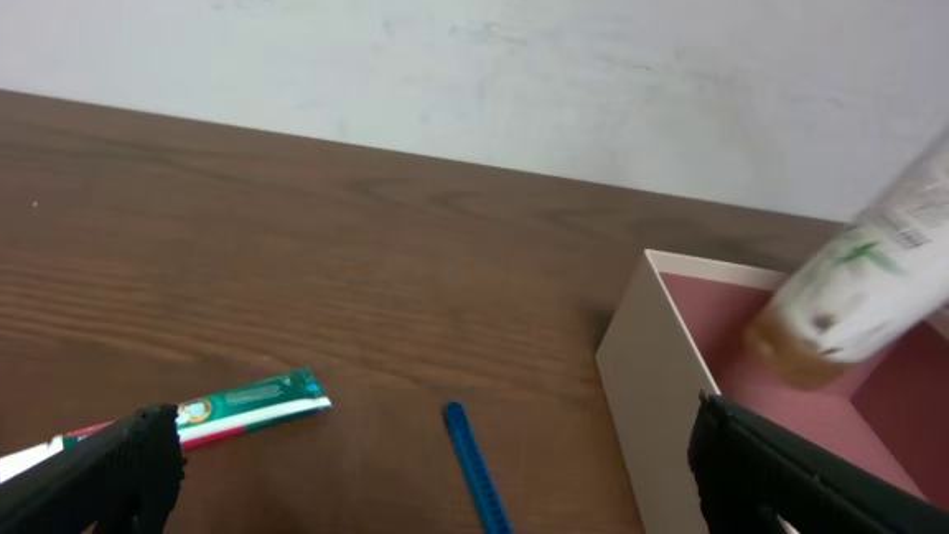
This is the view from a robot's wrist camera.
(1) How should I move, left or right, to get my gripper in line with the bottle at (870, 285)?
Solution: right
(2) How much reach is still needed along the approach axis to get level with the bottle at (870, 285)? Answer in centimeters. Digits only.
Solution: 14.3
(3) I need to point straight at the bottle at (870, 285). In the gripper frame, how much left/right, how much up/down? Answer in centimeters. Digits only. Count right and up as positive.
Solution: (20.8, -5.6)
